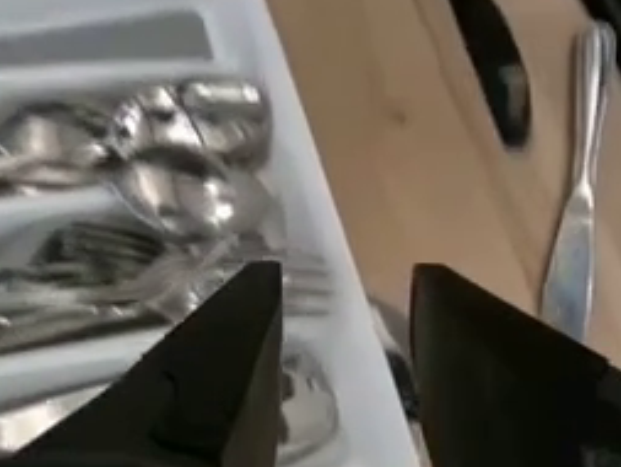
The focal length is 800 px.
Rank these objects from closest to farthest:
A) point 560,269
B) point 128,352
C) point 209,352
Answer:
point 209,352, point 128,352, point 560,269

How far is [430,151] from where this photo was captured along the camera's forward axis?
366mm

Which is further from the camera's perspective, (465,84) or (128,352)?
(465,84)

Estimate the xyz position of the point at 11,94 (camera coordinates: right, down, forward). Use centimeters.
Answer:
(-12.3, -5.7, 31.5)

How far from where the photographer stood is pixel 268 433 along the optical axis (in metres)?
0.091

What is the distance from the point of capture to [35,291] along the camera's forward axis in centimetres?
28.1

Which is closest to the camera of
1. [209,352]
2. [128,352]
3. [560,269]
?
[209,352]

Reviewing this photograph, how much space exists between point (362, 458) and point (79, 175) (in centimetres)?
14.8

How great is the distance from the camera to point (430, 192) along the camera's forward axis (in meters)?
0.356

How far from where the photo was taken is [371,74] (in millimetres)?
379

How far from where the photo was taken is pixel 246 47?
34.0cm

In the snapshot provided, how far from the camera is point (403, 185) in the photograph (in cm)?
35.5

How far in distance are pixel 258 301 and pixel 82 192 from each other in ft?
0.729

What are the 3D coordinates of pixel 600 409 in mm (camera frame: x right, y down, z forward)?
(24, 14, 68)

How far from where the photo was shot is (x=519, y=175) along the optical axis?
1.207 ft

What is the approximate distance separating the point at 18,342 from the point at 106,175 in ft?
0.236

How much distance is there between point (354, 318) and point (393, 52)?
6.40 inches

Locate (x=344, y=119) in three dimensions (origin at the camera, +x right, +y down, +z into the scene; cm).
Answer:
(1.5, -5.3, 36.6)

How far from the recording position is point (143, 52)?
0.359 meters

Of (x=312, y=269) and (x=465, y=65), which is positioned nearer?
(x=312, y=269)

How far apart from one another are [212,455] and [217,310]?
1.18 inches

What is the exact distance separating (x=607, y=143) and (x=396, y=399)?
0.192m

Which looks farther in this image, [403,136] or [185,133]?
[403,136]
